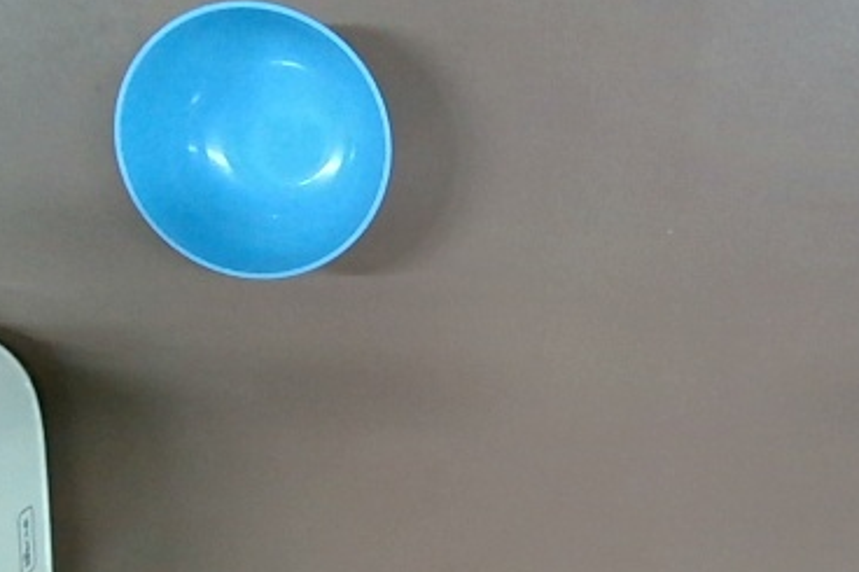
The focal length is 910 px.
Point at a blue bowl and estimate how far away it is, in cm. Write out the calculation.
Pixel: (250, 127)
Endpoints: (115, 138), (390, 138)
Span in the image = 390 - 115 = 275 px
Actual span ≈ 13.4 cm
Depth = focal length * actual span / span in the image = 910 * 13.4 / 275 = 44.3 cm
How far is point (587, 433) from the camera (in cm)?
53.7
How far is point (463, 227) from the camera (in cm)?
50.8
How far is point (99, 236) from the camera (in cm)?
50.7
